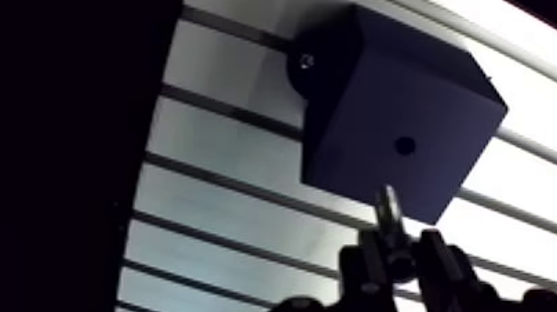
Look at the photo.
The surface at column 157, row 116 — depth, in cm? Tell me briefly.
Roughly 31.8 cm from the viewpoint.

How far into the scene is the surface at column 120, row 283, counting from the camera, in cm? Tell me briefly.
39.7 cm, roughly.

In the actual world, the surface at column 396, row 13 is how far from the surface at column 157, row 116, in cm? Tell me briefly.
~15.3 cm

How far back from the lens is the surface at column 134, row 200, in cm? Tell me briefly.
The depth is 35.4 cm.

